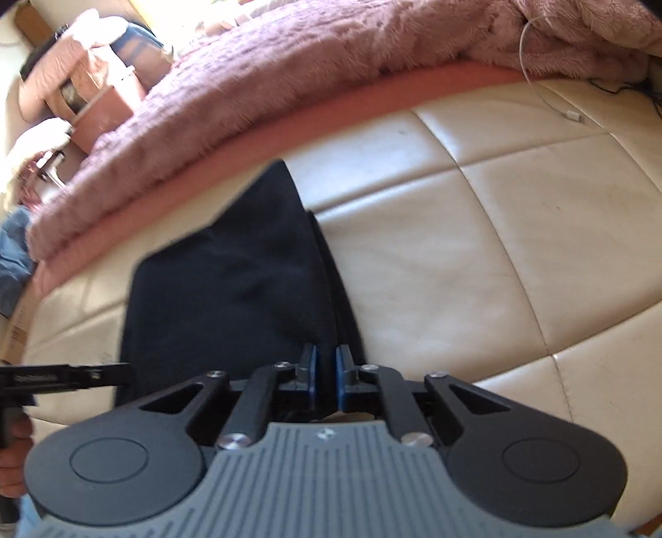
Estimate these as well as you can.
### What is the depth value of the spot at pixel (571, 281)?
16.0 cm

### How do the spot at pixel (572, 374) and the spot at pixel (84, 283) compare, which is closer to the camera?
the spot at pixel (572, 374)

### Which is at less depth: the spot at pixel (367, 389) or the spot at pixel (453, 73)?
the spot at pixel (367, 389)

### Need depth of the spot at pixel (377, 82) from the camera.
39.3 cm

### What's the range from the camera to the spot at pixel (139, 117)?
82.8 cm

### What distance separates the spot at pixel (139, 117) from the spot at pixel (571, 281)?
120.5 cm

